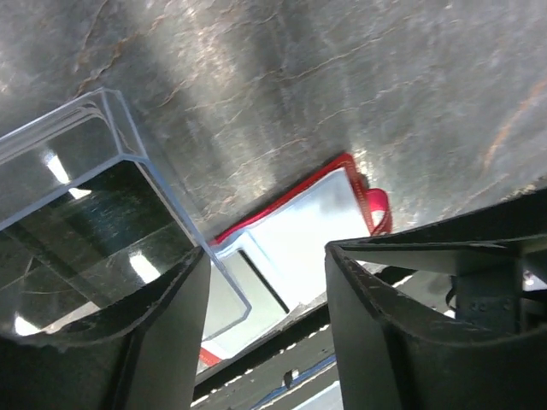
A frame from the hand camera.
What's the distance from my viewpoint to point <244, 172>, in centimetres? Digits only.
19.4
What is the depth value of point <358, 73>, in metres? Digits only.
0.191
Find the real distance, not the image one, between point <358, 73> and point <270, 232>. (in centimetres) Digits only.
10.0
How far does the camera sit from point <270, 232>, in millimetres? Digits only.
219
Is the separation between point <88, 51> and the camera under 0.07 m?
no
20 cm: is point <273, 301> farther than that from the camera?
yes
